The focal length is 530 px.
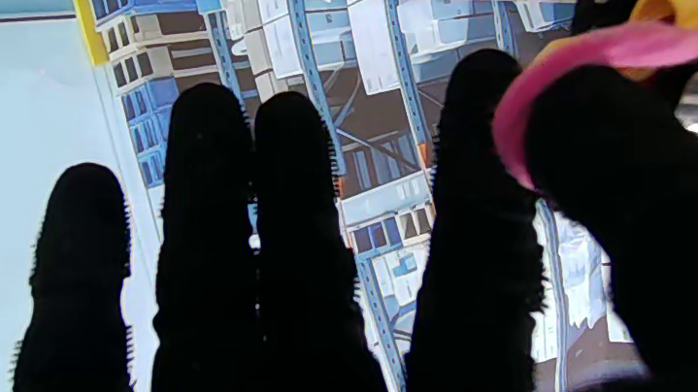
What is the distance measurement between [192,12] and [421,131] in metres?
0.317

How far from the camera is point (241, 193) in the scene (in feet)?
0.354

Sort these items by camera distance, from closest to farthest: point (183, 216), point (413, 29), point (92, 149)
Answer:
point (183, 216) < point (92, 149) < point (413, 29)

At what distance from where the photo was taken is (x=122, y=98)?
42.2cm

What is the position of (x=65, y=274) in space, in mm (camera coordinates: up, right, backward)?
(-16, -57, -105)

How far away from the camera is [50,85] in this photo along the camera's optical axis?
0.387m

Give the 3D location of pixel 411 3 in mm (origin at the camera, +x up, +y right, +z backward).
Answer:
(246, 79, -662)

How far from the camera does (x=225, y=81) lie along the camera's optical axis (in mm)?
485

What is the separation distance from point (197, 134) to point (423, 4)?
0.631m

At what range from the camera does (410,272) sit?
62.9 centimetres

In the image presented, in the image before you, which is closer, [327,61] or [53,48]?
[53,48]

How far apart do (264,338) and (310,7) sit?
1.674ft

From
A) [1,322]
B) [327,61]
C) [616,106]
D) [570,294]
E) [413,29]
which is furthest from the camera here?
[570,294]

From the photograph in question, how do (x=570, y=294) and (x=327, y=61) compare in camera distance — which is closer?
(x=327, y=61)

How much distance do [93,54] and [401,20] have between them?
37.8 centimetres

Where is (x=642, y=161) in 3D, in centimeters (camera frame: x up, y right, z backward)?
(0.5, 3.6, -6.8)

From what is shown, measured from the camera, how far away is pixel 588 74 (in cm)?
8.3

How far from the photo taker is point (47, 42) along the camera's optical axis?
38.5 cm

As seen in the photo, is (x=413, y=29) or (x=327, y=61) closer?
(x=327, y=61)

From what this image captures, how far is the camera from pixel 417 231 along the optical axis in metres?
0.643

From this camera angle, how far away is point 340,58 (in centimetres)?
57.9

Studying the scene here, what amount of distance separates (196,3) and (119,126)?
139 millimetres

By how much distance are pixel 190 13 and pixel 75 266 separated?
16.19 inches
